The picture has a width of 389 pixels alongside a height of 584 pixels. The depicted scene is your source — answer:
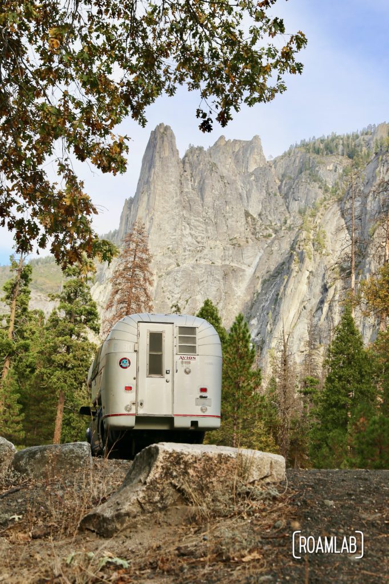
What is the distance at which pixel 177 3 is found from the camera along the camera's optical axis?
7.30 metres

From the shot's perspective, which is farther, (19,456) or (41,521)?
(19,456)

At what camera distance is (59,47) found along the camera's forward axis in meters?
6.45

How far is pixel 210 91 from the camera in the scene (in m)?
7.65

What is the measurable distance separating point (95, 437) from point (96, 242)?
7341mm

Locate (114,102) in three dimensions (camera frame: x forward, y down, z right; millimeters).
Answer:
(7324, -2664, -1126)

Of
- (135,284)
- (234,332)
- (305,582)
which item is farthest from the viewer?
(135,284)

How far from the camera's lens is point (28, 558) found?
4273 millimetres

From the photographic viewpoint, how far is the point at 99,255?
797 cm

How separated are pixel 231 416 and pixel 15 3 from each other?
1770 centimetres

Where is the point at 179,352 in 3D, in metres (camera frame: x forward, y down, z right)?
(11.43, 1.33, -0.33)

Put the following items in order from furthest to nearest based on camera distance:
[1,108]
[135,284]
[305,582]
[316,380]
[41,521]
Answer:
[316,380] > [135,284] > [1,108] > [41,521] > [305,582]

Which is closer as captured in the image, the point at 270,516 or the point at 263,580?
the point at 263,580

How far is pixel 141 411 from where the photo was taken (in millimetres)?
10992

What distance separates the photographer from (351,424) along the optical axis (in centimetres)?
1371

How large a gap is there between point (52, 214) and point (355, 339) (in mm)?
19045

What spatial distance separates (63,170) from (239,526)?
5402 mm

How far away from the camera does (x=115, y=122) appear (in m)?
7.14

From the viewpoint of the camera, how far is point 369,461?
11.4 meters

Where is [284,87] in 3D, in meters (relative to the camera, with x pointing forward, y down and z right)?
(7.42, -2.91, 1.28)

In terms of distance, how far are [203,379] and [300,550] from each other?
778 cm

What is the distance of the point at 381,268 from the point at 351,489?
685 inches

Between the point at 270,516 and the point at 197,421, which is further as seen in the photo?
the point at 197,421
